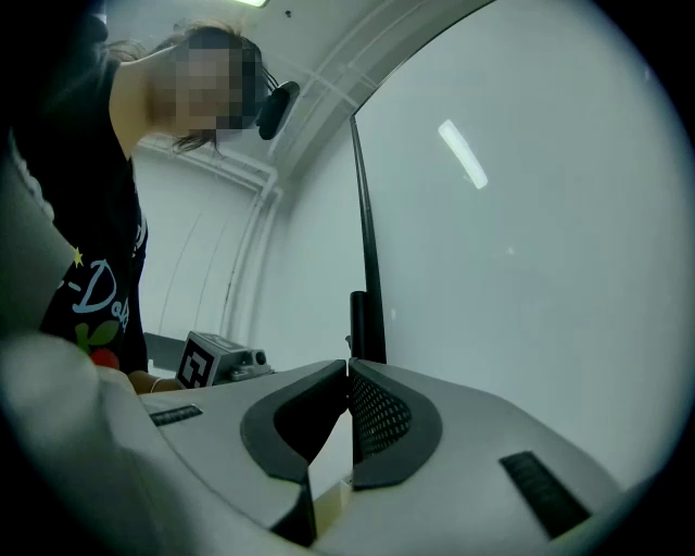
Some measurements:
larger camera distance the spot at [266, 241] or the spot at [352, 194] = the spot at [266, 241]
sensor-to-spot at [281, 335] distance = 1.17 metres
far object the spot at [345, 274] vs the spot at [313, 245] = the spot at [313, 245]
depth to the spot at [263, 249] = 1.52 metres
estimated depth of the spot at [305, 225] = 1.34 metres
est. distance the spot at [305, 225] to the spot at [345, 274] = 0.82 metres
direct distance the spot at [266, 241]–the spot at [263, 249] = 0.10 metres
